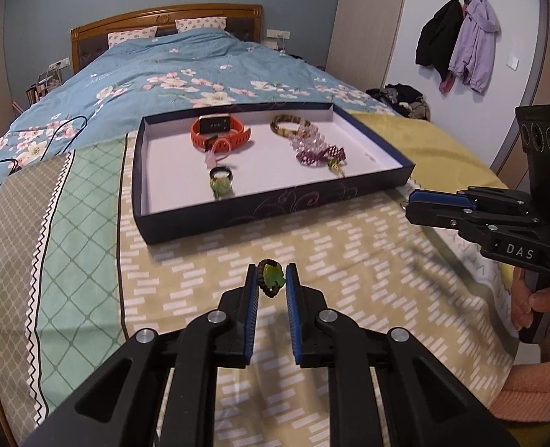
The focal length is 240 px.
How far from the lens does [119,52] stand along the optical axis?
1.097 meters

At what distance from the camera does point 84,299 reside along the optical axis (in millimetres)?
121

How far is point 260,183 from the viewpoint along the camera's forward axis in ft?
0.749

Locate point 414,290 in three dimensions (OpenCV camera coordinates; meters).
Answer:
(0.116, 0.057, 0.166)

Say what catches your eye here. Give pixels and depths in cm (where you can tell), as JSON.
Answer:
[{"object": "green-stone ring", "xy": [271, 277]}, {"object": "jewelry tray", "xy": [268, 202], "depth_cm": 18.4}, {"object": "bed", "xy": [345, 256], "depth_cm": 18.4}]

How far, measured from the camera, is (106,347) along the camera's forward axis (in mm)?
104

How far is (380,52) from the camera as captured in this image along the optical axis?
4.987 feet

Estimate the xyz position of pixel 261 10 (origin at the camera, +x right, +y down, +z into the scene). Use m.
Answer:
(-0.117, -1.992, 1.536)

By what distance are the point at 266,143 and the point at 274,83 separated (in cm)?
70.7

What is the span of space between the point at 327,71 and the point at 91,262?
113.20 inches

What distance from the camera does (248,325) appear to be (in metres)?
0.081

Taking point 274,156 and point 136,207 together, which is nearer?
point 136,207

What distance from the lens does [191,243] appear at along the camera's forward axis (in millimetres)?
172

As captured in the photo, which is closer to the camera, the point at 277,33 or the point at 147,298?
the point at 147,298

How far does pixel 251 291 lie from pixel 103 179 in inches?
8.66

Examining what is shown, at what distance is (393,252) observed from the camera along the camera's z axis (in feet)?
0.629

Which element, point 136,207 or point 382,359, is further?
point 136,207

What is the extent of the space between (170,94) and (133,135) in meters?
0.312
